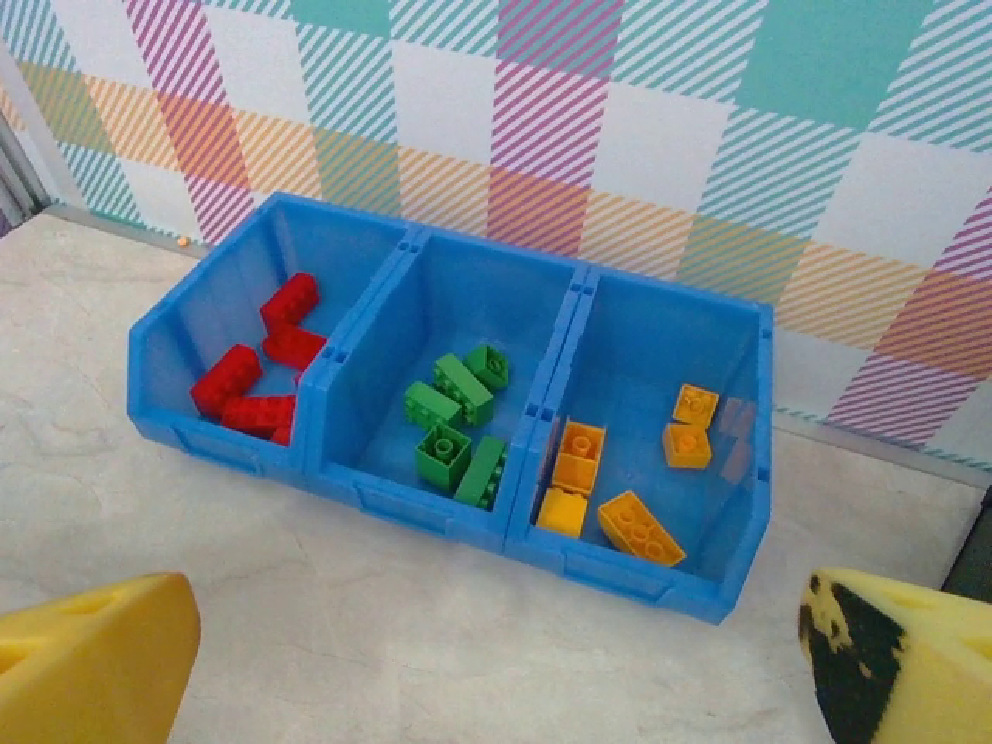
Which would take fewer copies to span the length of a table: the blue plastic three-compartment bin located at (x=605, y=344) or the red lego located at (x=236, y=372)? the blue plastic three-compartment bin
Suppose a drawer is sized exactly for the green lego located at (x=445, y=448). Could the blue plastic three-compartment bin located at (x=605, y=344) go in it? no
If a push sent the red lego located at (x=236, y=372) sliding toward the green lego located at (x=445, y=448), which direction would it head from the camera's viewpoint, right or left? right
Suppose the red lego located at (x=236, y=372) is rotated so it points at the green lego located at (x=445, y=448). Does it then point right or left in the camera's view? right
